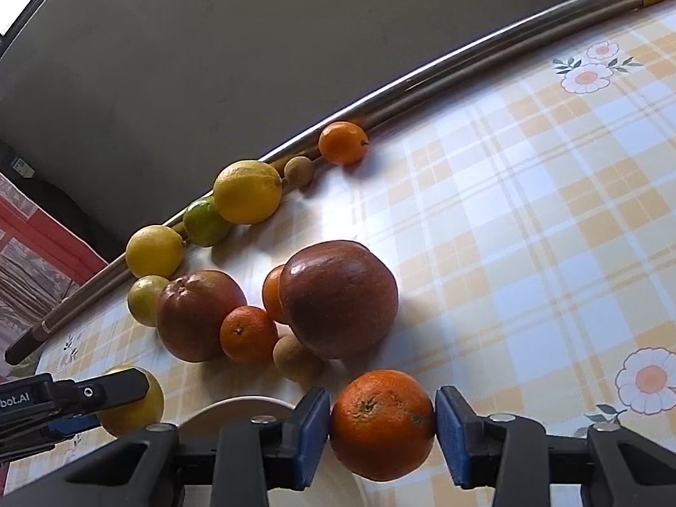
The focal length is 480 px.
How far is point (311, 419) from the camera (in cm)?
11.5
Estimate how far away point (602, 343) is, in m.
0.195
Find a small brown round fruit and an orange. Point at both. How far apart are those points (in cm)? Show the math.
Small brown round fruit: pixel (298, 365), depth ~ 26.5 cm
Orange: pixel (383, 416), depth ~ 13.0 cm
Difference across the image ~ 4.8 cm
Depth difference = 26.5 - 13.0 = 13.5 cm
Straight-line distance = sqrt(difference across the image**2 + depth difference**2) = sqrt(4.8**2 + 13.5**2) = 14.3 cm
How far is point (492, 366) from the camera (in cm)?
22.0
